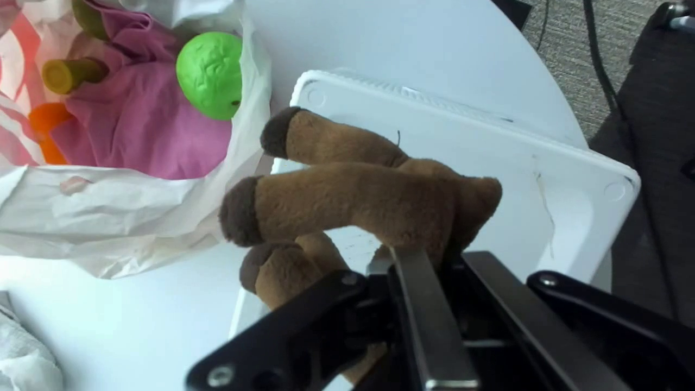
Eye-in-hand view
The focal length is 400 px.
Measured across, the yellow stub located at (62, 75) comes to 3.3 cm.
